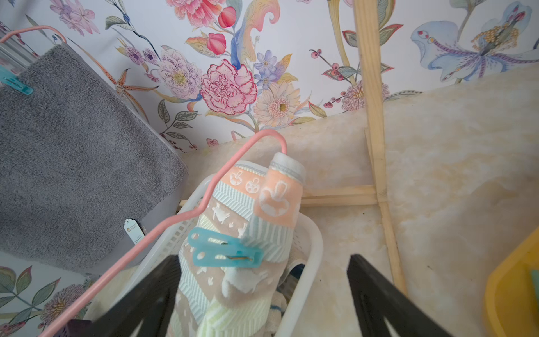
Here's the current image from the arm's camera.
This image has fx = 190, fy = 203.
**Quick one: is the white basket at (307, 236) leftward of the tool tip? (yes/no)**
no

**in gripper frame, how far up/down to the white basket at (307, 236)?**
9.0 centimeters down

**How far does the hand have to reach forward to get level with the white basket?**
approximately 10.5 centimeters

